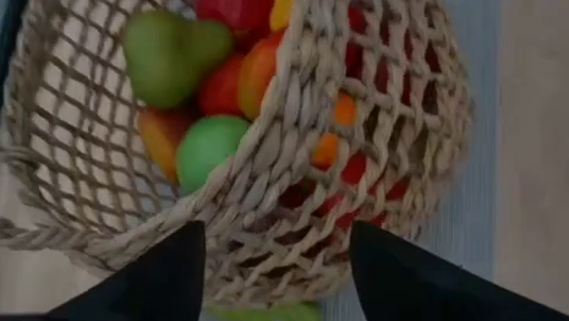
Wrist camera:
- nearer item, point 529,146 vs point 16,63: point 16,63
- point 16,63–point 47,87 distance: 0.03 m
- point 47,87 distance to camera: 0.31 m
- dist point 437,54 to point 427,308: 0.24 m
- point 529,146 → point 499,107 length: 0.04 m
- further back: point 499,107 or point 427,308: point 499,107
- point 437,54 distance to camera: 0.28 m
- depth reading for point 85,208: 0.31 m
